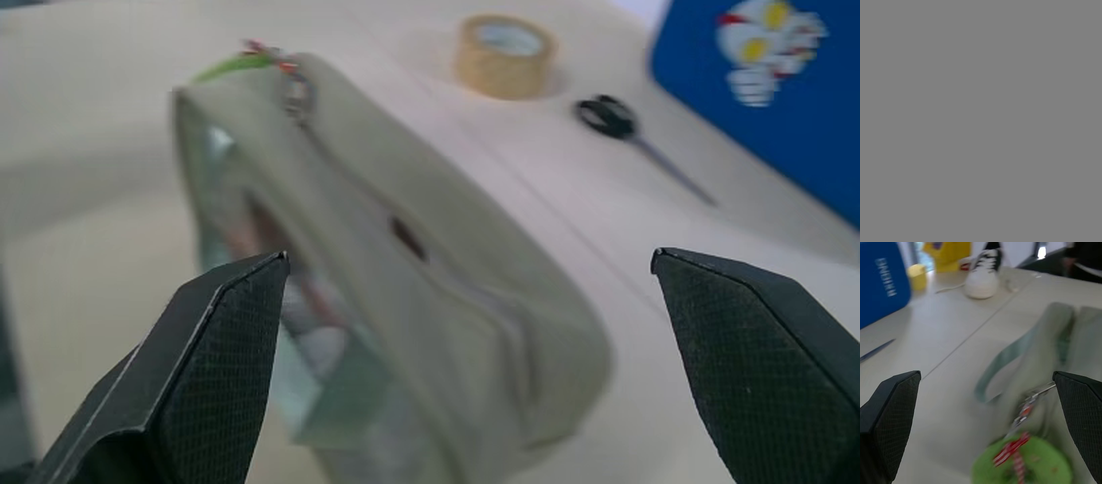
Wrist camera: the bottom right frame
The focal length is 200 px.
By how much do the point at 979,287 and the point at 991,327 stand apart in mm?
152

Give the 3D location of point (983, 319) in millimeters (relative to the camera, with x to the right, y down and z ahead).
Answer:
(5, -113, 515)

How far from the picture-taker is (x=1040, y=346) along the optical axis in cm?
21.2

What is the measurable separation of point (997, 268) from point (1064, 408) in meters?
0.599

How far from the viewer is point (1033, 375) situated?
0.184 meters

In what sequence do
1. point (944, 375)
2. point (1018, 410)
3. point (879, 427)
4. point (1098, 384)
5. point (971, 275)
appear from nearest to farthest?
1. point (879, 427)
2. point (1098, 384)
3. point (1018, 410)
4. point (944, 375)
5. point (971, 275)

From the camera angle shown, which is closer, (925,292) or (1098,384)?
(1098,384)

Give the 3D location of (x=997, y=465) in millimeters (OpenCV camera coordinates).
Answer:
(13, 78, 152)

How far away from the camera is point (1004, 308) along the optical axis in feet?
1.828

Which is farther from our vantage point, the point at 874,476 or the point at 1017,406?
the point at 1017,406

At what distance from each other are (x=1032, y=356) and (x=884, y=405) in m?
0.160

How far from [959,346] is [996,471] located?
1.032 ft

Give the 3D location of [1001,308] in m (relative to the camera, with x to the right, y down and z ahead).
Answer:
(0.056, -0.152, 0.557)

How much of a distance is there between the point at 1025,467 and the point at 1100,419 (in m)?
0.095

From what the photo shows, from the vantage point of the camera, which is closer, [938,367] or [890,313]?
[938,367]

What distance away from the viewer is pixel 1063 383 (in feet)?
0.316

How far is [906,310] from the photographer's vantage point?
0.549m

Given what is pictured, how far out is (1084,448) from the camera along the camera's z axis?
0.078 meters

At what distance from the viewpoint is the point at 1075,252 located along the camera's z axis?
84.2 centimetres

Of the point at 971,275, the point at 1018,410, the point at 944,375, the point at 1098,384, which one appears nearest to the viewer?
the point at 1098,384

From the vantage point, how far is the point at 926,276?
0.663 meters

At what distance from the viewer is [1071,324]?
0.825 ft

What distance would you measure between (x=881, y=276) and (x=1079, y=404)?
20.92 inches
